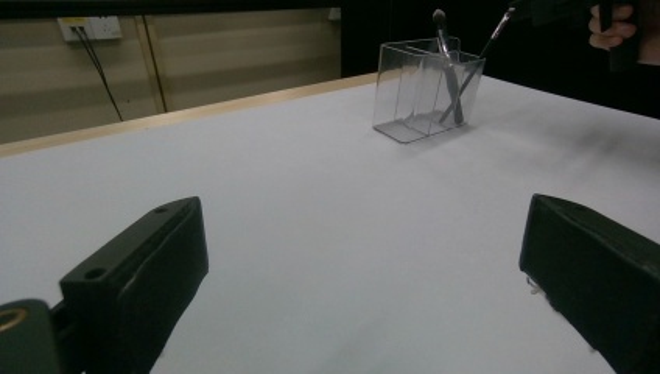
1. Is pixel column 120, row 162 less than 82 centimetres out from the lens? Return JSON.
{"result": true}
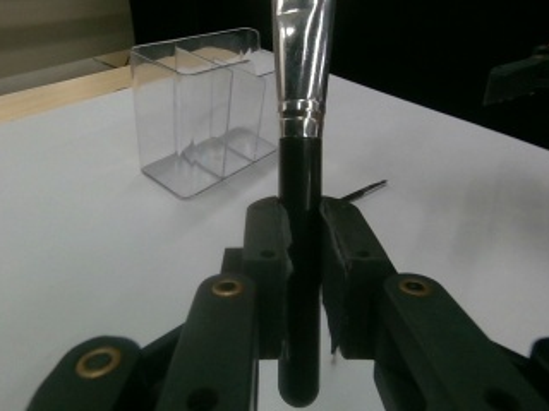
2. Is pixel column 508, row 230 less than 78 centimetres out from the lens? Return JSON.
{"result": true}
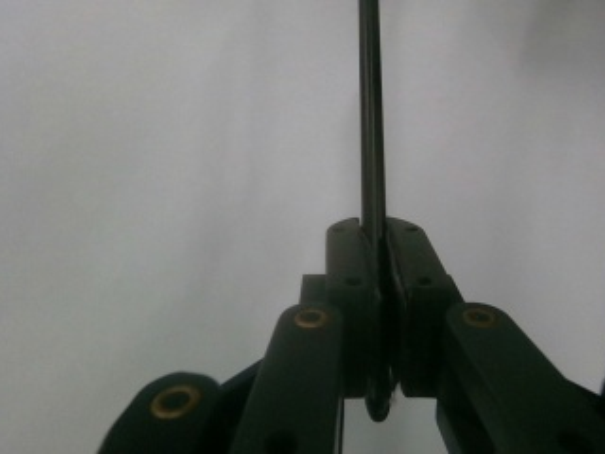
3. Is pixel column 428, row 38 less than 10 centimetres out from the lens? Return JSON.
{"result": false}
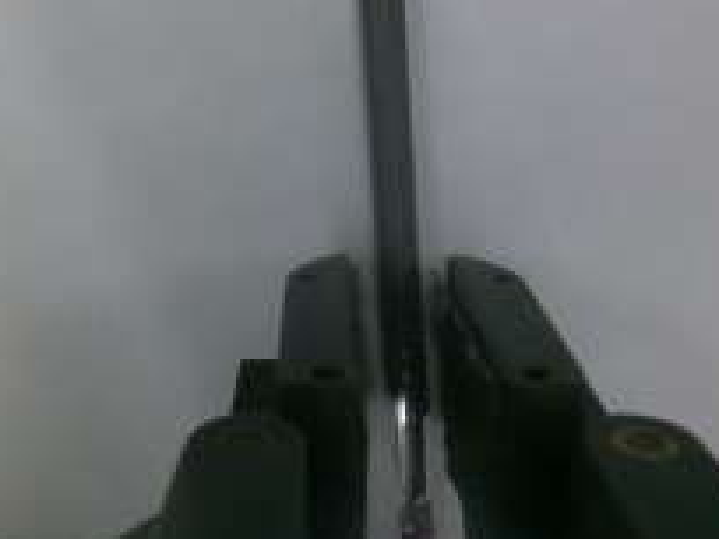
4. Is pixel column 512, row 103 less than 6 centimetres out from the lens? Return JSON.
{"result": false}
